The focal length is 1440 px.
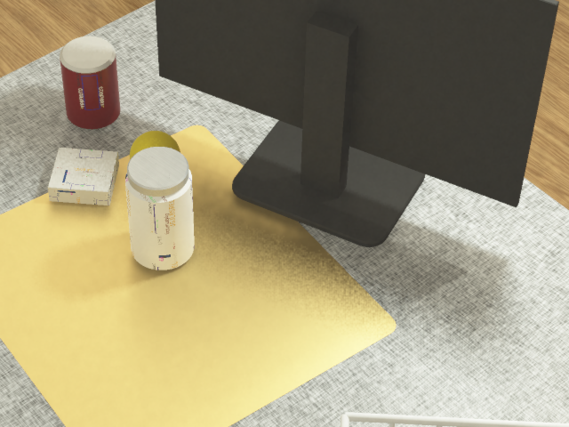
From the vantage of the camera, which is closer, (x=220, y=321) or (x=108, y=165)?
(x=220, y=321)

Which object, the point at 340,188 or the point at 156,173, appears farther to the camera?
the point at 340,188

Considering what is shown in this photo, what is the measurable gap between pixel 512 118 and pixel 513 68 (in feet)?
0.239

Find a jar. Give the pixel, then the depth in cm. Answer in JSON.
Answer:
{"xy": [160, 208], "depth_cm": 171.0}

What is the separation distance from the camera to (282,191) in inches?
74.11

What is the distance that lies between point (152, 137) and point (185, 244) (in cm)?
16.9

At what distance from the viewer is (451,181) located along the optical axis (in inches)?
70.72

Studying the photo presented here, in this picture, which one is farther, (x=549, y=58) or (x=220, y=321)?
(x=549, y=58)

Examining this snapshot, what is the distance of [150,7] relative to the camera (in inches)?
84.83

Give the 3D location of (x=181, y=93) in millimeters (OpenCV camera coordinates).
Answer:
(-144, -168, 2025)

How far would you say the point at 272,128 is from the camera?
1.966 m

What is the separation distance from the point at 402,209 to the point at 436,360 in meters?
0.239

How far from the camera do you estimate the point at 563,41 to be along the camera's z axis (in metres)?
3.277

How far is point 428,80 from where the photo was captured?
170.2 centimetres

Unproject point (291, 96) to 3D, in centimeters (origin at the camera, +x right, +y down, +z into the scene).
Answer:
(0.8, -14.8, 183.1)

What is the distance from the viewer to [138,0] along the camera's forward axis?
3.347 meters

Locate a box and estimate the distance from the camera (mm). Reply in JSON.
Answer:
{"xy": [84, 176], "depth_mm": 1871}

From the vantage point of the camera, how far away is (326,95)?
5.778 feet

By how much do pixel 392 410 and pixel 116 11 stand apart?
6.127ft
